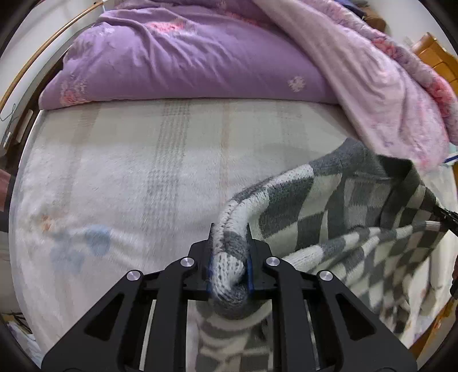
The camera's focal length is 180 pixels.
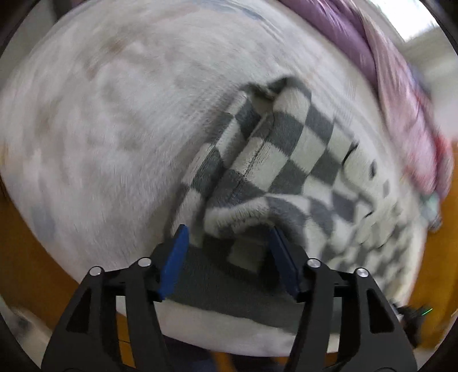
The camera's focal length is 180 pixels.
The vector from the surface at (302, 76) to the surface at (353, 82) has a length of 29 cm.
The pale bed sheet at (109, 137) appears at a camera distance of 17 cm.
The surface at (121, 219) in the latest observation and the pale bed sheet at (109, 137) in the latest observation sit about 10 cm from each other.
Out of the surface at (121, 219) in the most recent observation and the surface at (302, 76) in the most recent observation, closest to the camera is the surface at (121, 219) in the most recent observation.
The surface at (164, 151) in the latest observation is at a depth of 19 cm.
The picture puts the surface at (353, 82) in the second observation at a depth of 39 cm.
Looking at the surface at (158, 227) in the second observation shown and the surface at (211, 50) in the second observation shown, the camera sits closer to the surface at (158, 227) in the second observation shown.
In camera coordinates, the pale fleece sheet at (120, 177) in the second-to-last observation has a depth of 26 cm.
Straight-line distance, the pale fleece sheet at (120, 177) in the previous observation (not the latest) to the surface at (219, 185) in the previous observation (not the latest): 17 cm.
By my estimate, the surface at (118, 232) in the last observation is 16 cm from the camera.
